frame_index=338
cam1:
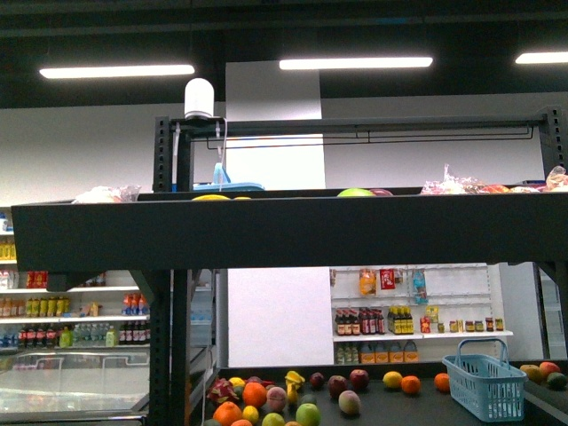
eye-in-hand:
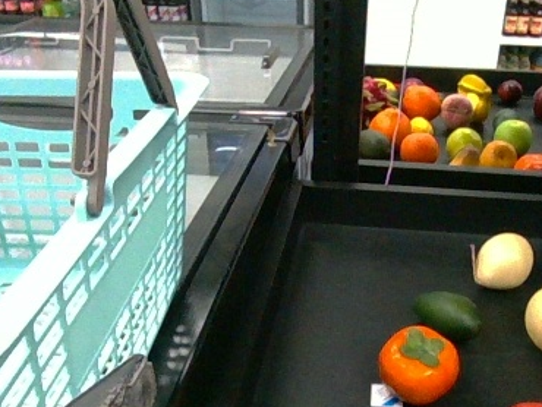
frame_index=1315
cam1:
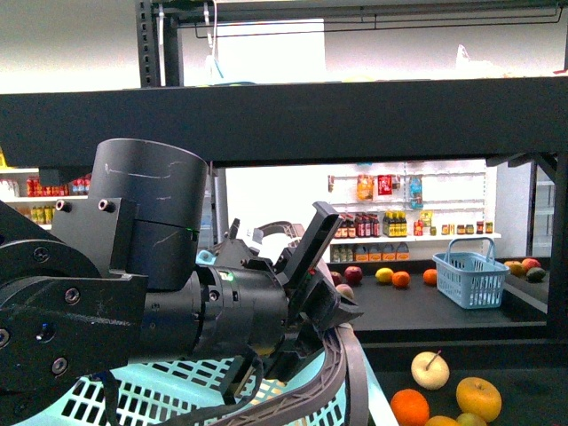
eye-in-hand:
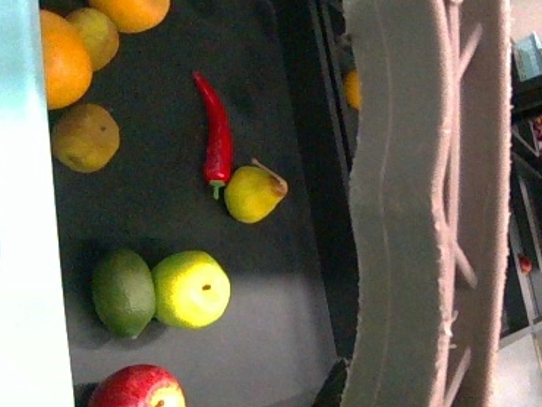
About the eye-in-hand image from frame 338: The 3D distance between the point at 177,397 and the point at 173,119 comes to 20 centimeters.
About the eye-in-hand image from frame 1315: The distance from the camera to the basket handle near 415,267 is 6 centimeters.
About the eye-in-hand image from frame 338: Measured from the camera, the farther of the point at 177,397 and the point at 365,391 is the point at 365,391.
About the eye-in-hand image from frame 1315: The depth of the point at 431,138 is 6 centimeters.
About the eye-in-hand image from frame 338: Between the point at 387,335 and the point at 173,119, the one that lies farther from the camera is the point at 387,335.
